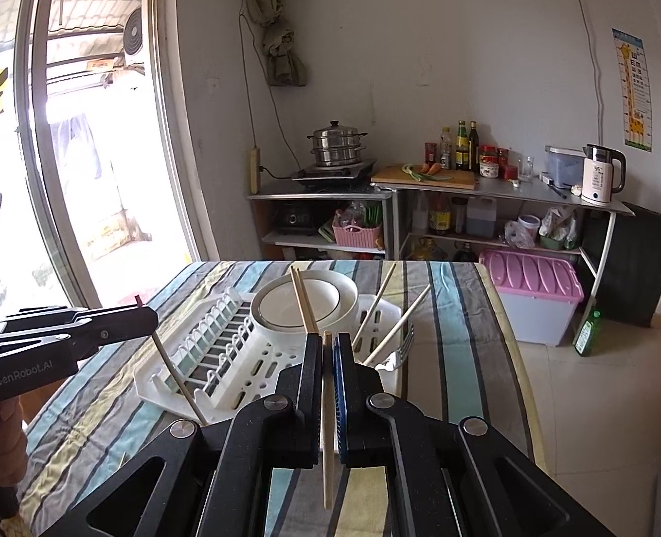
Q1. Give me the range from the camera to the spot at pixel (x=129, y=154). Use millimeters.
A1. 2416 mm

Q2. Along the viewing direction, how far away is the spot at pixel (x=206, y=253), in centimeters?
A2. 138.2 cm

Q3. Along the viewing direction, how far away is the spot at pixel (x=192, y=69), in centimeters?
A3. 99.4 cm

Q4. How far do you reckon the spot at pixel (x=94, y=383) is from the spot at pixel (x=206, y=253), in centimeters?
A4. 106.3 cm

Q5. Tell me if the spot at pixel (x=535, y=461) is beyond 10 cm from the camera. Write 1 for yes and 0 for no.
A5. 1

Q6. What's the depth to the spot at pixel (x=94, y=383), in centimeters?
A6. 37.3 cm

